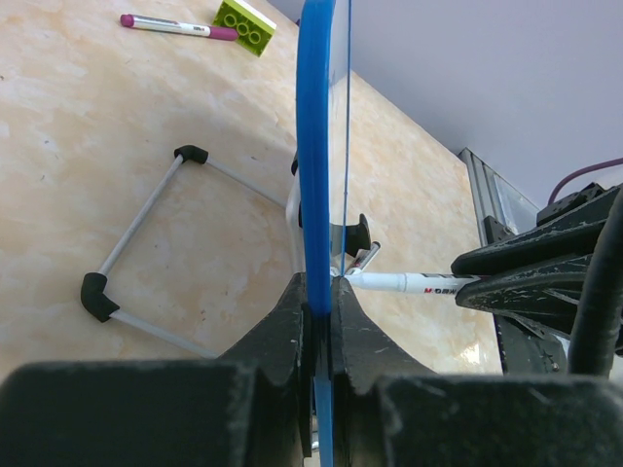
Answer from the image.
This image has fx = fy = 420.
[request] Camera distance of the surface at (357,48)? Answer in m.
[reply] 0.696
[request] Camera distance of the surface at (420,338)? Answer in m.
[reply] 0.352
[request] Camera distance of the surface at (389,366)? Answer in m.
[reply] 0.074
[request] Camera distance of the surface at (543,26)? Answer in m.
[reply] 0.629
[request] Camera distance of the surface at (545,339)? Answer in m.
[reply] 0.478
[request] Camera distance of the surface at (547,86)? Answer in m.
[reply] 0.679
